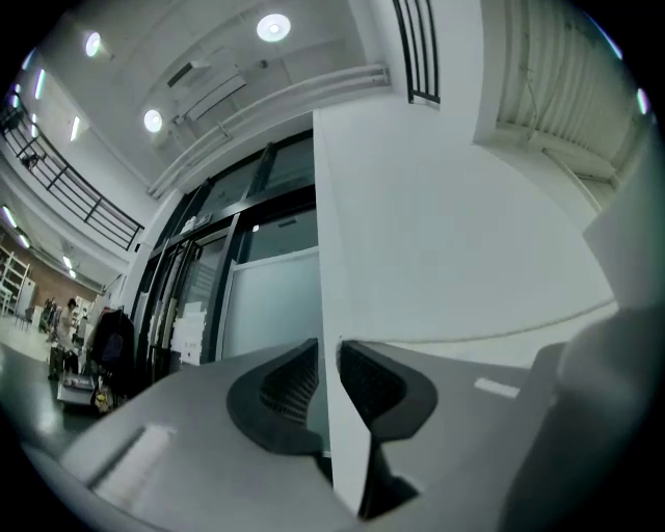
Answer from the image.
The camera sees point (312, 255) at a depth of 3.5 feet.
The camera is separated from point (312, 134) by 8.1 feet.
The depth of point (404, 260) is 1.7 feet.
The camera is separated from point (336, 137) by 3.8 feet.
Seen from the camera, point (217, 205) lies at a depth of 7.6 feet.
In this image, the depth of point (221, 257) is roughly 4.0 feet.
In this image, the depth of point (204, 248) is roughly 5.2 feet.
